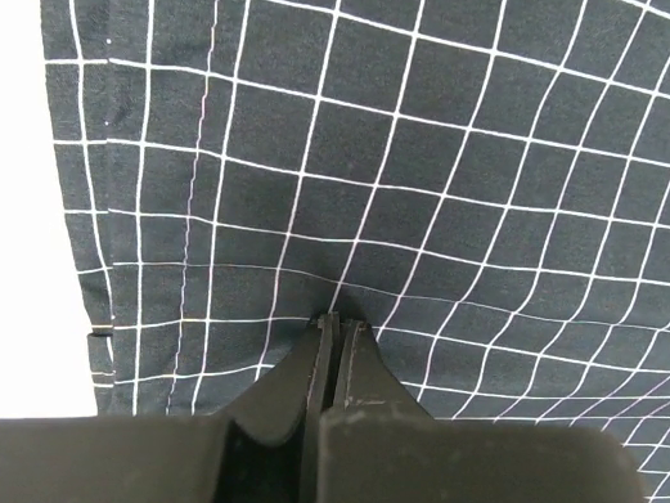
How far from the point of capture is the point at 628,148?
0.127 metres

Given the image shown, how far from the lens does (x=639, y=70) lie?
0.390ft

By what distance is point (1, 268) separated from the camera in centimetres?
12.7

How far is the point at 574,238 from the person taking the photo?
0.447ft

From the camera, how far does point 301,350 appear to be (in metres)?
0.116

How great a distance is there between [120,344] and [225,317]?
29mm

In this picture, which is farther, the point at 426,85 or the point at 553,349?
the point at 553,349

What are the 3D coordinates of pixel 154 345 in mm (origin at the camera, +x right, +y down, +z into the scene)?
(-49, 26, 139)

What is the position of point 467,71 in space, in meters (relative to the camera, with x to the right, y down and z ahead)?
(0.030, -0.041, 0.115)

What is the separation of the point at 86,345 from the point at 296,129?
0.083 m

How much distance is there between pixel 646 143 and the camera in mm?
127

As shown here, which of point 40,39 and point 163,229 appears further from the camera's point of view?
point 163,229

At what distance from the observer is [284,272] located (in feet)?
0.442

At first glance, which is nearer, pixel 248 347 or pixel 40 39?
pixel 40 39

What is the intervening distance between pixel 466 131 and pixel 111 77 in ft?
0.262

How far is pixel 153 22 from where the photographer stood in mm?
106

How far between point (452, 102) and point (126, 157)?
0.247ft

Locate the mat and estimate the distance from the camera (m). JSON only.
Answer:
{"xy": [462, 155], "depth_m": 0.124}
